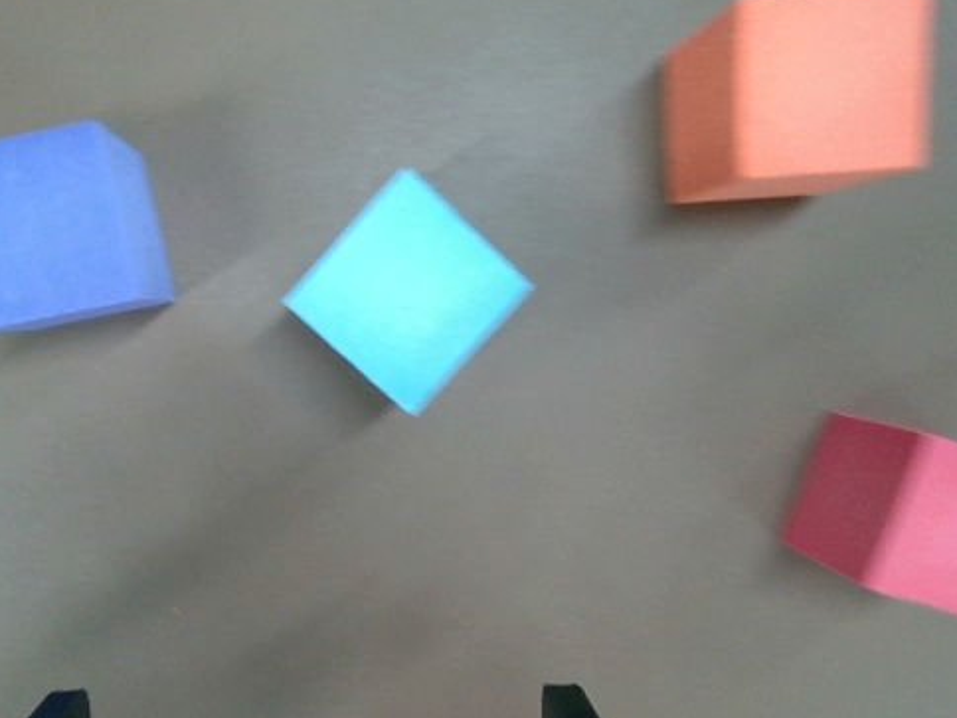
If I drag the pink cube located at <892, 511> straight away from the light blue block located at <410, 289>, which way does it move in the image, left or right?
right
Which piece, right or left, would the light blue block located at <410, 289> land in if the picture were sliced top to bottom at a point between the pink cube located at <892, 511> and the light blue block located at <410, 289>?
left
